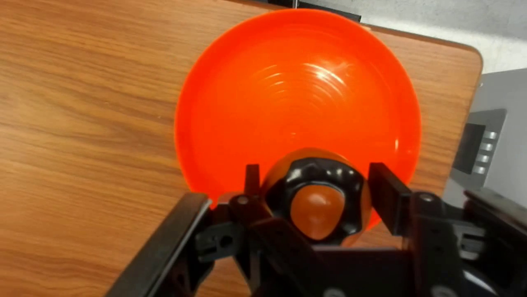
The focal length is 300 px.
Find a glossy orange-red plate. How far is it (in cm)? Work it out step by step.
Position in the image: (297, 85)
Endpoints: (176, 111), (413, 90)
Size in pixels = sqrt((413 - 176)^2 + (111 - 90)^2) = 238 px
Physical size ≈ 18.1 cm
Depth = focal length * physical size / size in pixels = 300 * 18.1 / 238 = 22.8 cm
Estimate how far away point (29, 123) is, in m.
0.27
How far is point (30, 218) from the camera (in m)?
0.28
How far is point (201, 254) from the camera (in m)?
0.11
